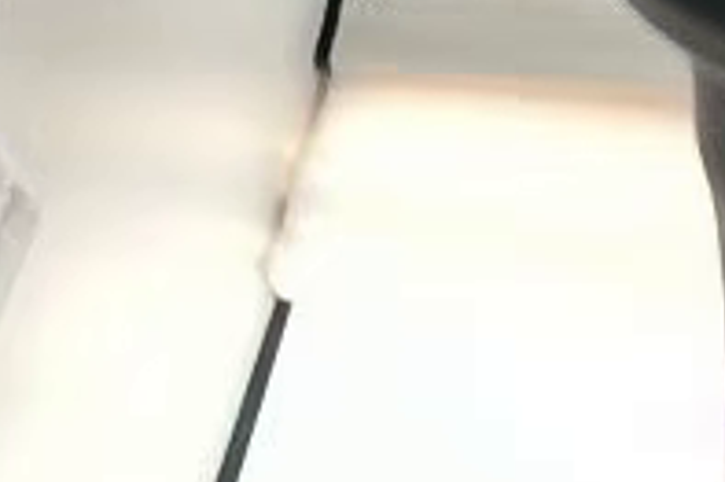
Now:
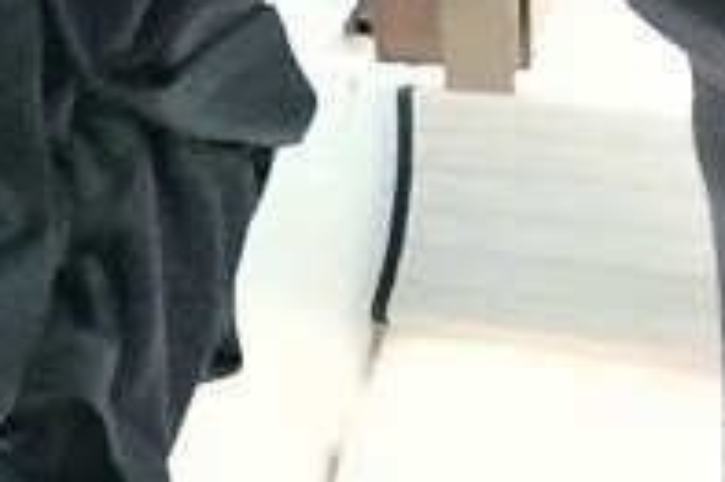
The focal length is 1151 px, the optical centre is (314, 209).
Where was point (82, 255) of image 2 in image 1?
out of view
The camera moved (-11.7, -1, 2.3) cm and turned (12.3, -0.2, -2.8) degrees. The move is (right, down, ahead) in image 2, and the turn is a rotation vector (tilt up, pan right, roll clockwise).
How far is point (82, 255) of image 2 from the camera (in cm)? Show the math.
In image 1: out of view, so can't triangulate
Depth by eye ≈ 38.2 cm
